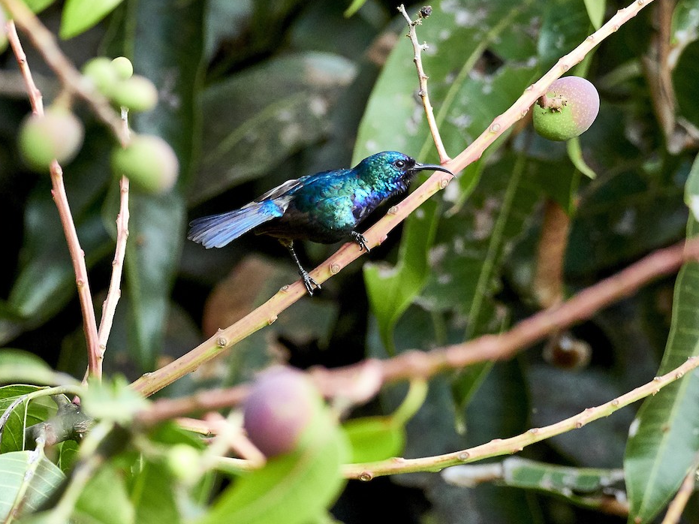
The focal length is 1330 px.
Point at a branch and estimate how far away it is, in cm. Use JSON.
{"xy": [554, 429], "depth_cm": 43.9}
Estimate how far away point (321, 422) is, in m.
0.330
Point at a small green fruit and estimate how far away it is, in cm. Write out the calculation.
Position in the image: (566, 109)
Opposite edges: (537, 132), (593, 86)
Apparent span = √((593 - 537)² + (132 - 86)²) = 72 px
Real span ≈ 2.4 cm
Depth = focal length × real span / apparent span = 1330 × 2.4 / 72 = 44.3 cm
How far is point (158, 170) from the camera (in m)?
0.359
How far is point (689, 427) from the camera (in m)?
0.633
